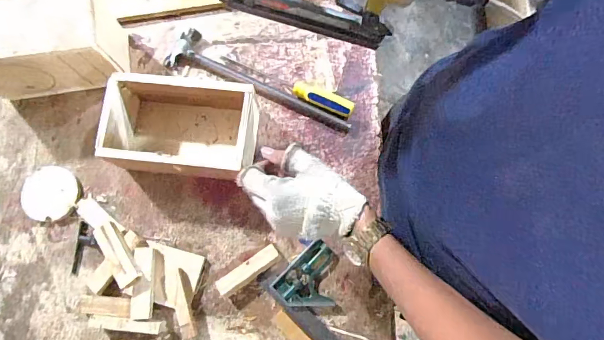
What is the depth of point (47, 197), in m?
0.579
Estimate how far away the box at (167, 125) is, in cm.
55.6
